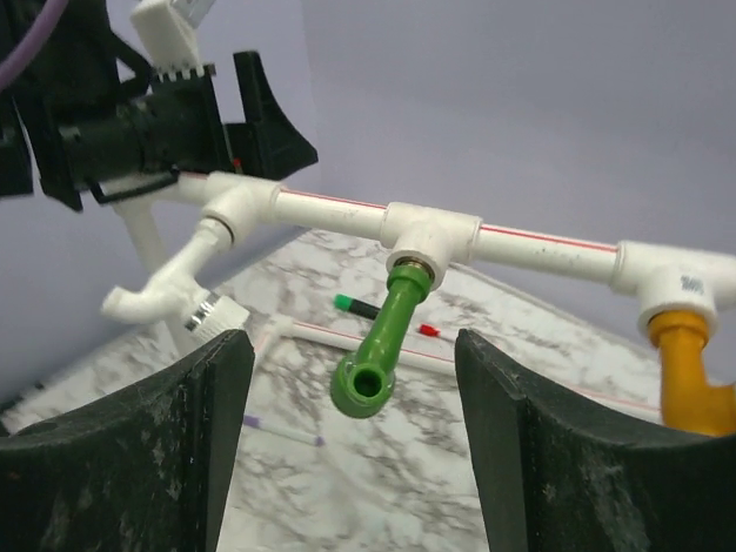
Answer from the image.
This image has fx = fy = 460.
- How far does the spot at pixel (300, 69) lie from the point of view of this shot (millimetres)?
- approx. 892 mm
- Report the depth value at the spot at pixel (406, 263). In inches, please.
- approx. 11.1 in
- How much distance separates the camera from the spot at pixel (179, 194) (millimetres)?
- approx. 362 mm
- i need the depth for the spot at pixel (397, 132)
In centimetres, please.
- approx. 84.5 cm
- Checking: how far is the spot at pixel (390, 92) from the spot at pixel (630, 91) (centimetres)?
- approx. 38.8 cm
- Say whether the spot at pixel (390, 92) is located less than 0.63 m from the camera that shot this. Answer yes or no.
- no
